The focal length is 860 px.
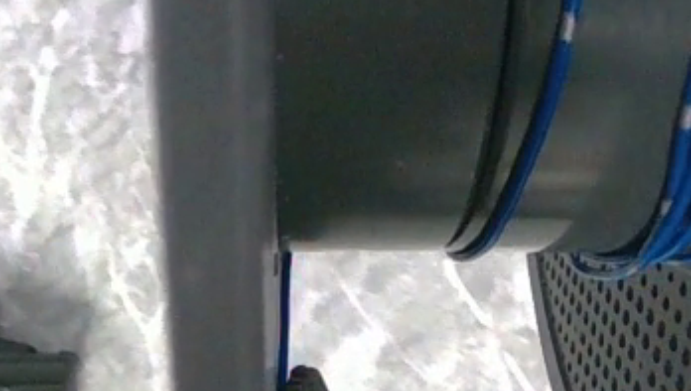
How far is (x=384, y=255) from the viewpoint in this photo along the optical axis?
0.318 meters

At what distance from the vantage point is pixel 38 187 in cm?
32.9

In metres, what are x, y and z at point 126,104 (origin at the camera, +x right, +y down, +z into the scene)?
(-0.082, -0.034, 0.323)

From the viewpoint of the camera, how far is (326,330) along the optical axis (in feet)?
1.056

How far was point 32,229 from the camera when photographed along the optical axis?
330 millimetres

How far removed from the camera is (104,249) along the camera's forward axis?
32.8 cm

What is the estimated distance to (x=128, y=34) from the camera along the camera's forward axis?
321 millimetres

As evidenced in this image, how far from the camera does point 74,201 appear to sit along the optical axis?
0.328 metres

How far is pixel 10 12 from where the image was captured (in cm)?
32.5

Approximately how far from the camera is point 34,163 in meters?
0.328
